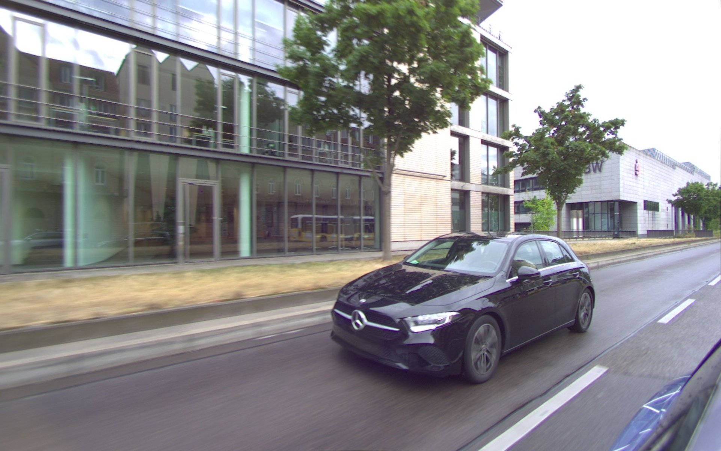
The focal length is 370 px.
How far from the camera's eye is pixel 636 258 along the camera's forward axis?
16.8 meters

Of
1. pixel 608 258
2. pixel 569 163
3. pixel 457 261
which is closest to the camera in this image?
pixel 457 261

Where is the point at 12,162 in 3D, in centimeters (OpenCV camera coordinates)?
(-1078, -179, 1172)

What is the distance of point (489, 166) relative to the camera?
27.8 m

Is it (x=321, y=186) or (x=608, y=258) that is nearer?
(x=608, y=258)

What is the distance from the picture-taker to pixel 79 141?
11.8 m

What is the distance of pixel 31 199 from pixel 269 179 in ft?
29.0

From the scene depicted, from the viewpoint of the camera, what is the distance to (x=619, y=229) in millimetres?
48884

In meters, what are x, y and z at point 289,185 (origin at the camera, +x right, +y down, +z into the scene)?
(-3.58, -1.86, 20.21)

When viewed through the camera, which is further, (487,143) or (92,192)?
(487,143)

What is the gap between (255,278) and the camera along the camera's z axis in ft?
23.9

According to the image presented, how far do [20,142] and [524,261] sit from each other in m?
13.9

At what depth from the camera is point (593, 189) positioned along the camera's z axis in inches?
2054

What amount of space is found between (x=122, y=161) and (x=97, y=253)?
3380 mm

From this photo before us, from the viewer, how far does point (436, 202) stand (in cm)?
2292

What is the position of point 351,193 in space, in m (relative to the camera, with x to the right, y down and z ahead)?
(-0.28, -1.81, 25.52)

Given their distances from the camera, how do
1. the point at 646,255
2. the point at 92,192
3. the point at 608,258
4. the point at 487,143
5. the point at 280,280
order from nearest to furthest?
the point at 280,280 < the point at 92,192 < the point at 608,258 < the point at 646,255 < the point at 487,143

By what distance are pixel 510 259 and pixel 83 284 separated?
293 inches

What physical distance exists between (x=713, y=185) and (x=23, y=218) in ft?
253

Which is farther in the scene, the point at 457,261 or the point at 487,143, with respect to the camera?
the point at 487,143

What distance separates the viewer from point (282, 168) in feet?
54.7

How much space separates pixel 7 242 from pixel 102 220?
2350mm

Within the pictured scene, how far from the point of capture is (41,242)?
14500mm
